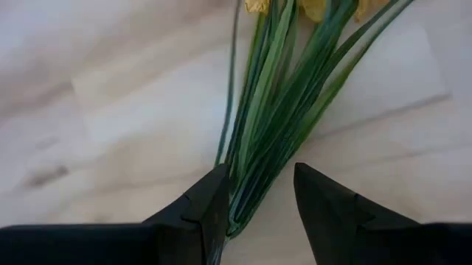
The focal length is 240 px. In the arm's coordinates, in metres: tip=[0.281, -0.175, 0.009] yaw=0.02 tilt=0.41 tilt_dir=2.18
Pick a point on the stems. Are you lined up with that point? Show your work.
Stems: at (258, 184)
Where the gripper would land: (264, 171)
Offset right in the image: about -0.004 m
Offset up in the image: about -0.006 m
Image right, in the arm's axes = (cos(yaw), sin(yaw)) = (cos(0.02), sin(0.02)) = (1.000, 0.020)
Image up, in the arm's axes = (-sin(yaw), cos(yaw)) = (-0.020, 1.000)
Move = offset right * image right + offset up * image up = -0.004 * (1.000, 0.020) + (-0.006) * (-0.020, 1.000) = (-0.004, -0.006) m
Target = tip + move = (0.281, -0.175) + (-0.004, -0.006) = (0.277, -0.181) m
Distance to move = sqrt((-0.004)^2 + (-0.006)^2) = 0.007 m
Lined up (within 0.02 m)? 0.007 < 0.02, so yes
